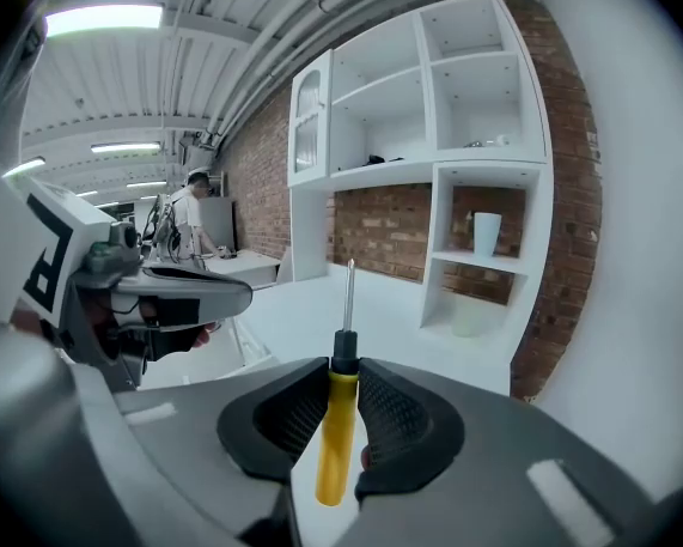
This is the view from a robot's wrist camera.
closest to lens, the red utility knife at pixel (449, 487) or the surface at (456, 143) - Not in this picture.
